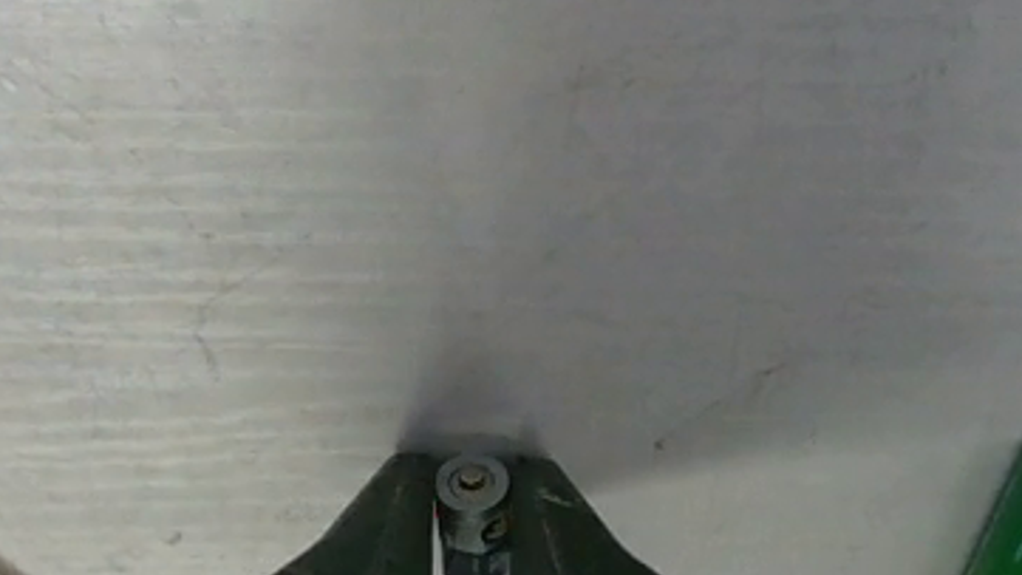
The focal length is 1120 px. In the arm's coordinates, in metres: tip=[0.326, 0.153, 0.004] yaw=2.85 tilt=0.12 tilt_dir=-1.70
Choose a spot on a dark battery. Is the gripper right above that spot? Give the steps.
Dark battery: at (474, 480)
Going straight down, the gripper lands at: (467, 473)
Gap right in the picture ≈ 0.000 m
Gap up in the picture ≈ 0.005 m
Picture right, in the arm's axes = (cos(yaw), sin(yaw)) = (cos(2.85), sin(2.85)) = (-0.958, 0.287)
Picture up, in the arm's axes = (-sin(yaw), cos(yaw)) = (-0.287, -0.958)
Move = gap right × picture right + gap up × picture up = 0.000 × (-0.958, 0.287) + 0.005 × (-0.287, -0.958) = (-0.001, -0.005) m
New position = tip + move = (0.326, 0.153) + (-0.001, -0.005) = (0.325, 0.148) m
Length of the move = √((-0.001)² + (-0.005)²) = 0.005 m
Lined up (within 0.02 m)? 0.005 < 0.02, so yes
